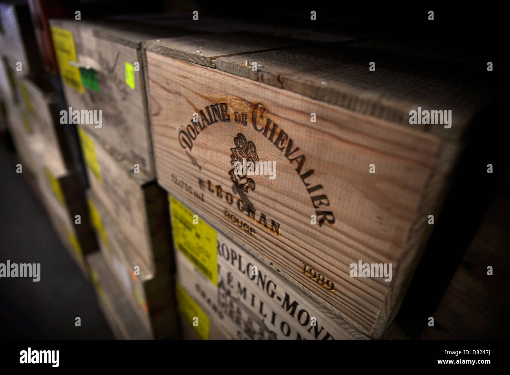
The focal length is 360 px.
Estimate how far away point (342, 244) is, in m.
0.309
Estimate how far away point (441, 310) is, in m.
0.368
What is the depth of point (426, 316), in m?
0.384
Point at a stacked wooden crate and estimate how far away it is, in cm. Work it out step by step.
Location: (317, 177)
Opposite edges: (151, 118), (437, 213)
Size in the image = √((437 − 151)² + (213 − 118)²) = 301 px
Actual size ≈ 26.8 cm
Depth = focal length × actual size / size in the image = 360 × 26.8 / 301 = 32.1 cm
